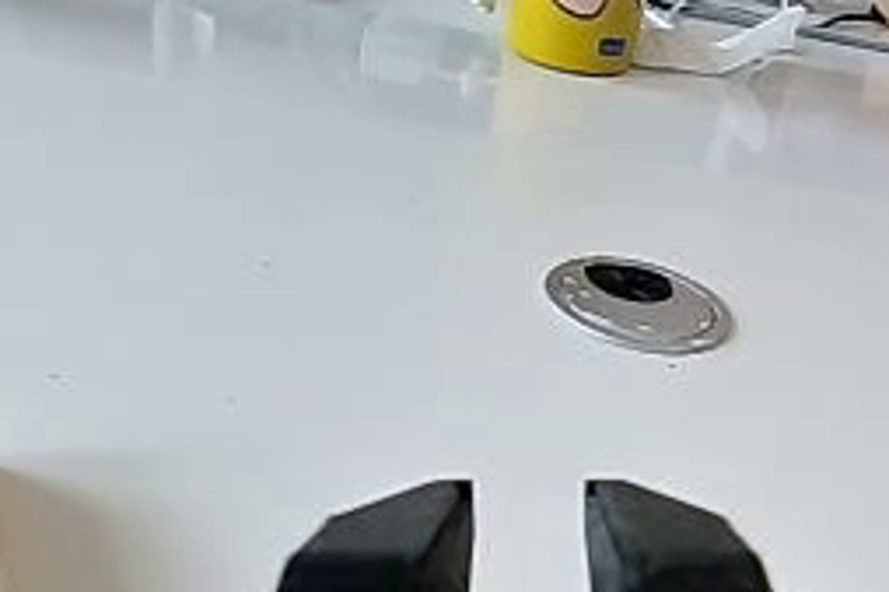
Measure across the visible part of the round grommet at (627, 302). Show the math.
Physical size ≈ 5.6 cm
Opposite edges: (549, 283), (729, 328)
Size in pixels = √((729 − 549)² + (328 − 283)²) = 186 px
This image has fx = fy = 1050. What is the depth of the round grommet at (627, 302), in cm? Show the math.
Distance = focal length × physical size / size in pixels = 1050 × 5.6 / 186 = 31.6 cm
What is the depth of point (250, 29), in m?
0.494
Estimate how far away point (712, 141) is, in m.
0.477
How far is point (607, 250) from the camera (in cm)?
35.7
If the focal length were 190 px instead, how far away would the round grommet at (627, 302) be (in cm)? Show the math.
Distance = focal length × physical size / size in pixels = 190 × 5.6 / 186 = 5.7 cm
